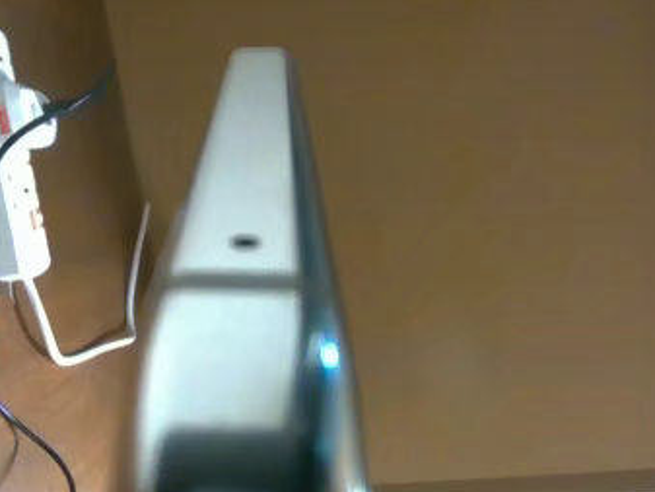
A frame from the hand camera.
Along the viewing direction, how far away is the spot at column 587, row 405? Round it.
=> It's roughly 87 centimeters from the lens.
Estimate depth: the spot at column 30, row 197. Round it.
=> Estimated at 52 centimeters.
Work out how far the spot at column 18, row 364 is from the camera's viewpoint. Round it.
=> Somewhere near 50 centimeters.
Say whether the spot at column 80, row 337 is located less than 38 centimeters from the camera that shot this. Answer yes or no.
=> No
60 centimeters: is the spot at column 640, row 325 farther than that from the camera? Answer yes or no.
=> Yes
